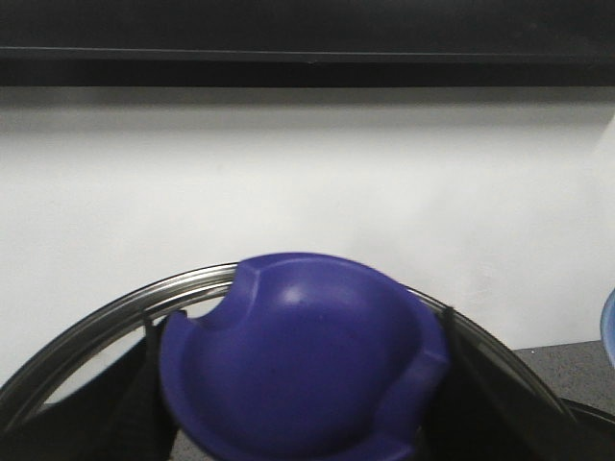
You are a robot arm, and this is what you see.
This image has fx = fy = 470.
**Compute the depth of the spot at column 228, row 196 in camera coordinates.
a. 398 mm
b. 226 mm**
a

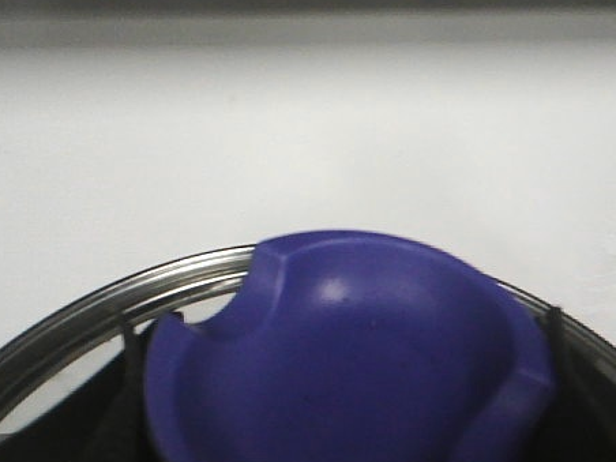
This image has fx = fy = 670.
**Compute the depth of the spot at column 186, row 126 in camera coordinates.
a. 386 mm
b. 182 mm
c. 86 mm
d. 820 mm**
a

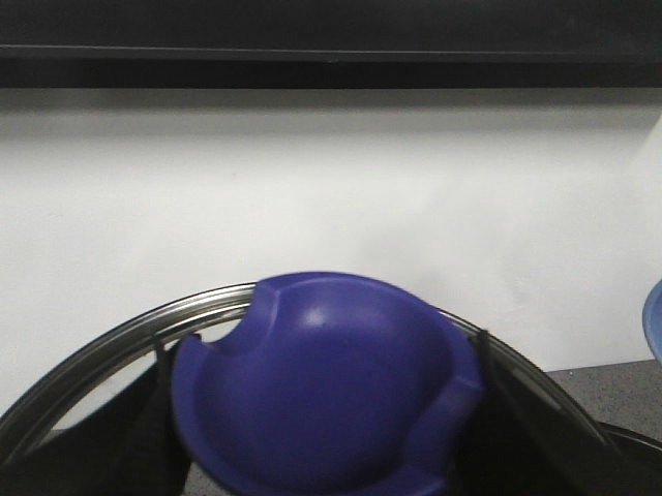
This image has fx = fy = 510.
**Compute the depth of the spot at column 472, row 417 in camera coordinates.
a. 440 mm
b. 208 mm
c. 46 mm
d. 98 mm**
d

